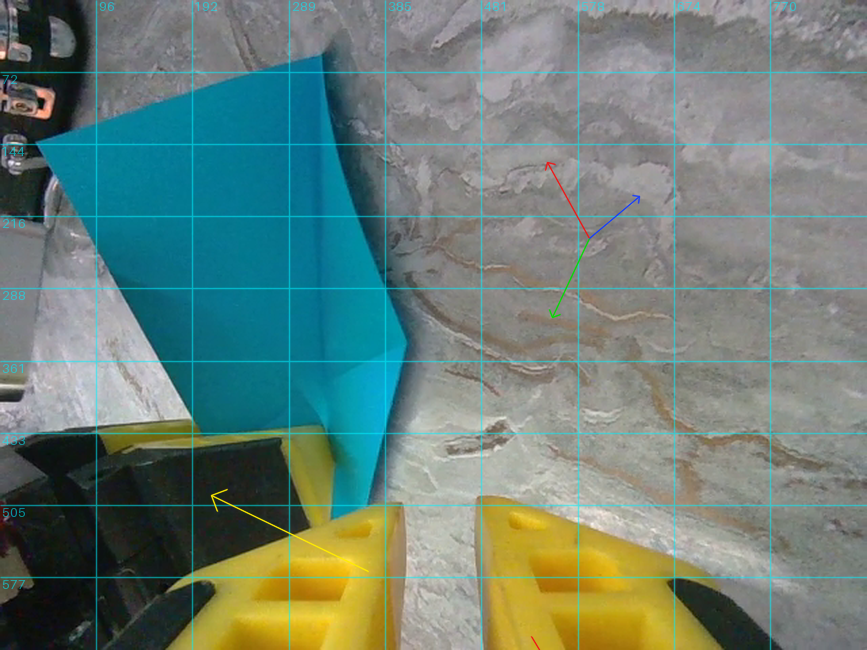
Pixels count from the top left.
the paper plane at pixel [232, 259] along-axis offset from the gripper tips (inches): 3
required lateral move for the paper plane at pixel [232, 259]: left
